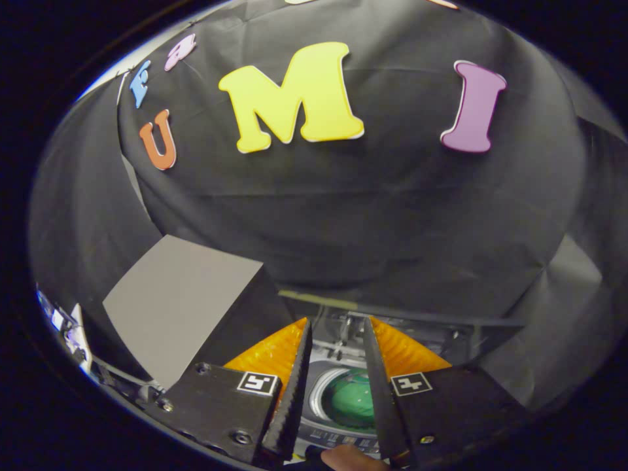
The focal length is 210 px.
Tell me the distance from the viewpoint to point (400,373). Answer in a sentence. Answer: Relative to the camera, point (400,373) sits at a depth of 65 millimetres.
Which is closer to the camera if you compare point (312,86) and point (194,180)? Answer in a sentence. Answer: Point (312,86) and point (194,180) differ in depth, and the closer of them is point (312,86).
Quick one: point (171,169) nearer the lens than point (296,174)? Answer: Nope.
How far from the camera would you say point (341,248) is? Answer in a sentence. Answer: From the viewpoint of this photo, point (341,248) is 735 millimetres away.
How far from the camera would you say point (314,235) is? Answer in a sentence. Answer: Along the camera's viewing axis, point (314,235) is 726 millimetres out.
